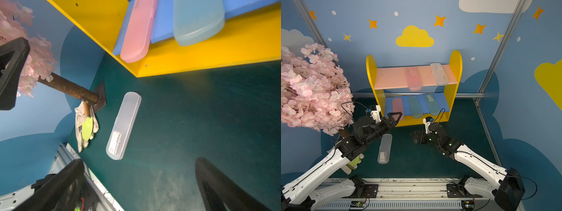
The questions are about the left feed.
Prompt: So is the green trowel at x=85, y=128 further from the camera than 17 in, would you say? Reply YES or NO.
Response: YES.

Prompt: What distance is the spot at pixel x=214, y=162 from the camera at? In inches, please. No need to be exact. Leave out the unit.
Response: 10

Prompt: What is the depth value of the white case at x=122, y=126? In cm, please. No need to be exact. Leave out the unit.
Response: 41

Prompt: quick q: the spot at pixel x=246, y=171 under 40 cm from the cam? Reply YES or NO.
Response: YES.

